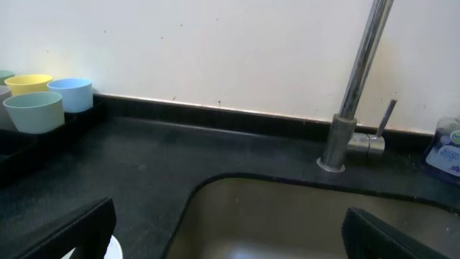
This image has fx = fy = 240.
[request] fingertips—the faucet at (366, 143) distance?
[reply] 366mm
